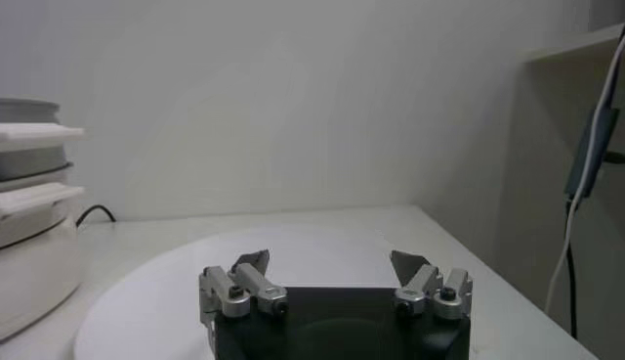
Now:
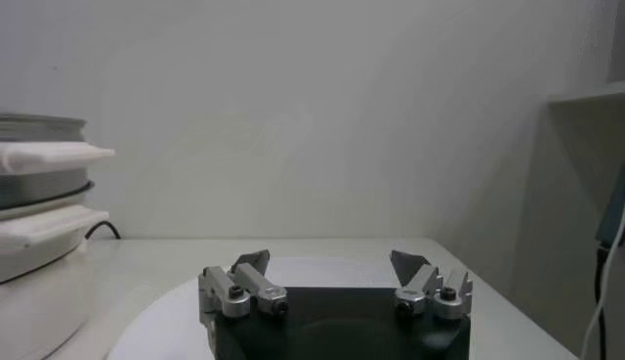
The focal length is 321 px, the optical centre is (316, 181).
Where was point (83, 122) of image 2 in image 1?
[55, 106]
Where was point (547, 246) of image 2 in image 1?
[531, 205]
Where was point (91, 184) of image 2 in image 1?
[70, 164]
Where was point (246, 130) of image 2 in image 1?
[226, 109]
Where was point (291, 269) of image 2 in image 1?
[270, 237]
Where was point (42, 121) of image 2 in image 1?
[8, 104]
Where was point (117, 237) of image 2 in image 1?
[112, 220]
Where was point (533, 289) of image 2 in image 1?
[519, 248]
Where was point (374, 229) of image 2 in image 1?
[358, 198]
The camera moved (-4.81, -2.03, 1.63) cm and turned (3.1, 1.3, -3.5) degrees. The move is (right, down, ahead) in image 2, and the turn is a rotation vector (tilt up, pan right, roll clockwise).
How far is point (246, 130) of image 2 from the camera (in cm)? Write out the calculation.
Same point in image 1: (226, 109)
Lens distortion: small
Without the rotation = (226, 109) rotated by (-3.1, -1.3, 3.5) degrees = (223, 121)
Parallax in x = 223 − 246 = -23 px
Pixels from centre = 223 − 316 = -93 px
Depth = (focal length × move right − pixels from centre × move ahead) ÷ parallax = (321 × (-4.81) − (-93) × 1.63) ÷ (-23) = (-1544.01 − (-151.59)) ÷ (-23) = -1392.42 ÷ (-23) = 60.5 cm
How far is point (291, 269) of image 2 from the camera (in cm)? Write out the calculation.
Same point in image 1: (270, 237)
Lens distortion: small
Without the rotation = (270, 237) rotated by (-3.1, -1.3, 3.5) degrees = (258, 252)
Parallax in x = 258 − 291 = -33 px
Pixels from centre = 258 − 316 = -58 px
Depth = (focal length × move right − pixels from centre × move ahead) ÷ parallax = (321 × (-4.81) − (-58) × 1.63) ÷ (-33) = (-1544.01 − (-94.54)) ÷ (-33) = -1449.47 ÷ (-33) = 43.9 cm
